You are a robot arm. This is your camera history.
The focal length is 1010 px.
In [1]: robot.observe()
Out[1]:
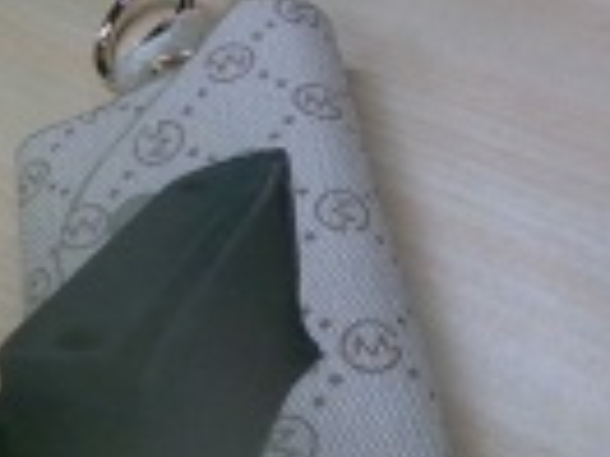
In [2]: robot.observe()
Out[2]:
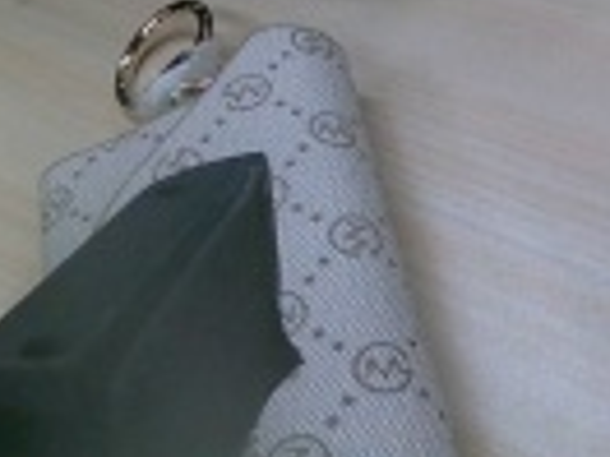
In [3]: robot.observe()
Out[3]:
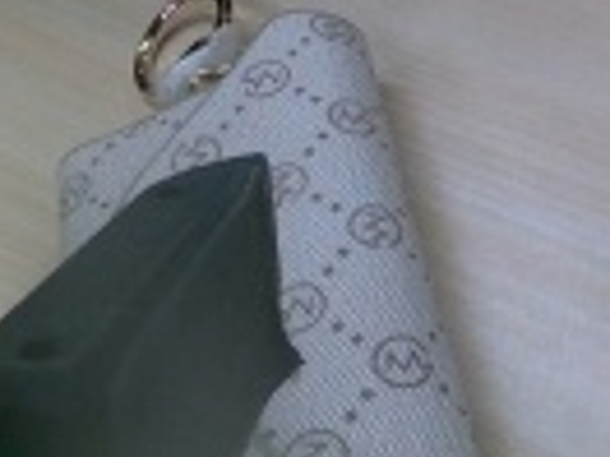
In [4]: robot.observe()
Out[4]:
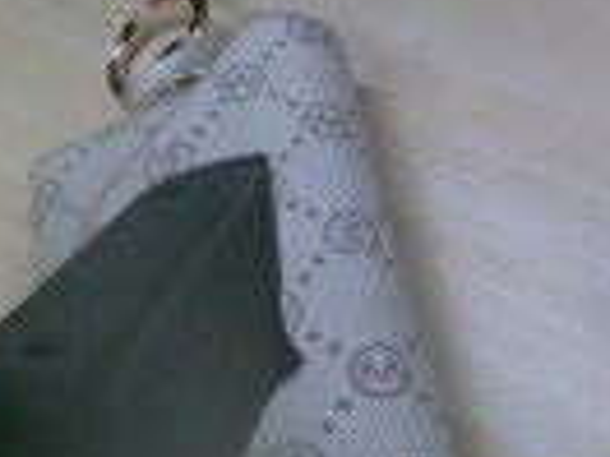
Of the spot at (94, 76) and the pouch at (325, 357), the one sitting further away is the spot at (94, 76).
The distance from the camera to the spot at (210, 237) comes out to 9 cm.
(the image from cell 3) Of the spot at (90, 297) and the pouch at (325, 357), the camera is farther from the pouch at (325, 357).
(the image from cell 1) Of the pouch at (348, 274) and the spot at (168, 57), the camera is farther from the spot at (168, 57).
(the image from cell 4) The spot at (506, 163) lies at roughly 18 cm from the camera.
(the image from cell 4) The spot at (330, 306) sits 15 cm from the camera.
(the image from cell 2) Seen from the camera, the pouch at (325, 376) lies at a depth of 15 cm.
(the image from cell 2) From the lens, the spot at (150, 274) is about 8 cm away.
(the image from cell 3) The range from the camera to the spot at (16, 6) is 28 cm.
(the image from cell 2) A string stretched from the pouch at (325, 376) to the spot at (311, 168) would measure 4 cm.
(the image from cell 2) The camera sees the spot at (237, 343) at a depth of 9 cm.
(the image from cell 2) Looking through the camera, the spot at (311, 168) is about 17 cm away.
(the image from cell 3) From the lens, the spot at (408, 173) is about 19 cm away.
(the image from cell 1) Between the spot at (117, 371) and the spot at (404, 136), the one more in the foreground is the spot at (117, 371).
